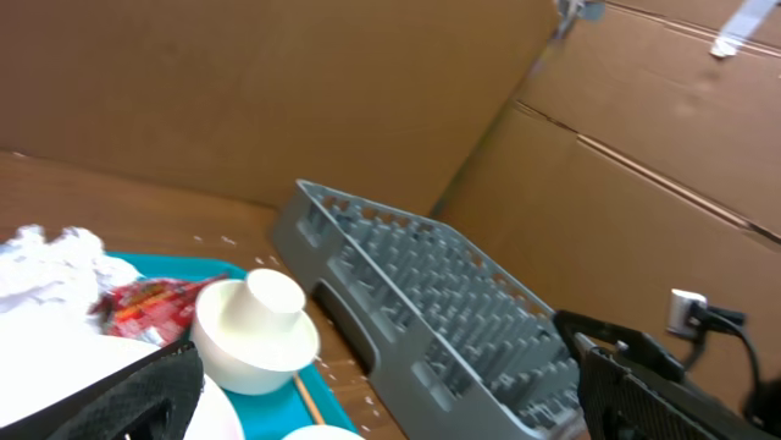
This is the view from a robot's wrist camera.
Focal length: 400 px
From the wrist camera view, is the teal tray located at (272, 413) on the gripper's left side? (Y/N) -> Y
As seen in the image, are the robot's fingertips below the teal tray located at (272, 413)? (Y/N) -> N
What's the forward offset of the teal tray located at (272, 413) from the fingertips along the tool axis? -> 0.168m
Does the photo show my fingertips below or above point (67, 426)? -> above
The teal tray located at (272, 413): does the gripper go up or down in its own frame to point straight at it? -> down
